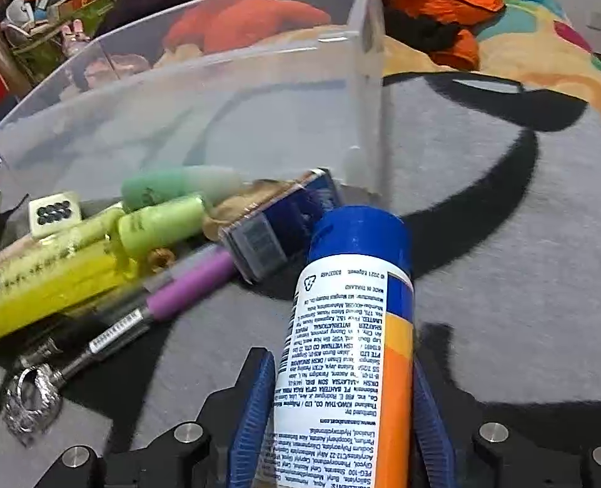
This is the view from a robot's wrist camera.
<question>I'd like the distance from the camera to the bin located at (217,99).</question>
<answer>0.156 m</answer>
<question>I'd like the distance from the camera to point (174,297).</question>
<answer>0.158 m</answer>
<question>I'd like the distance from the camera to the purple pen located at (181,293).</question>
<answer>0.159 m</answer>
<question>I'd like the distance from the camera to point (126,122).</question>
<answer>0.173 m</answer>
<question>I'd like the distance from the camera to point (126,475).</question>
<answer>0.063 m</answer>
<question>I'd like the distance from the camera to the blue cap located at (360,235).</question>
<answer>0.119 m</answer>
